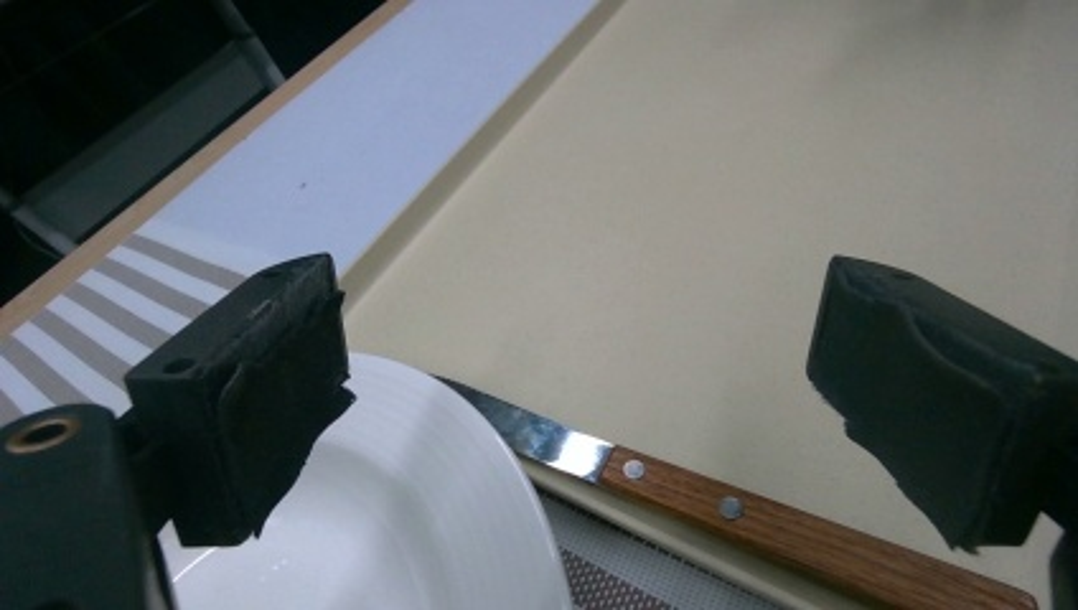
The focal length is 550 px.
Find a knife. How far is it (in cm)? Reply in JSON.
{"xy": [880, 573], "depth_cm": 12.2}
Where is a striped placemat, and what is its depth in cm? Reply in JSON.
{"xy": [166, 273], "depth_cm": 32.8}
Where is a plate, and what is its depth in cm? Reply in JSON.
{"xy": [410, 527], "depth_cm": 15.4}
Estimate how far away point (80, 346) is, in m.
0.303
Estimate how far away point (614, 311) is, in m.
0.208
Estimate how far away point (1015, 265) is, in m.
0.173
